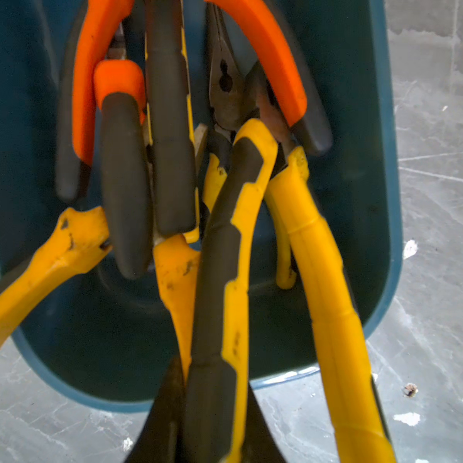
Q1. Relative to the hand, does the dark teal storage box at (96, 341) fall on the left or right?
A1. Going by the photo, left.

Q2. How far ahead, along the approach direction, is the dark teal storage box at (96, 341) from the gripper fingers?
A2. About 0.032 metres along the axis.

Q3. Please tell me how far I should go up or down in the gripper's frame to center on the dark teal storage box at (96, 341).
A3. Move 0.025 metres down.

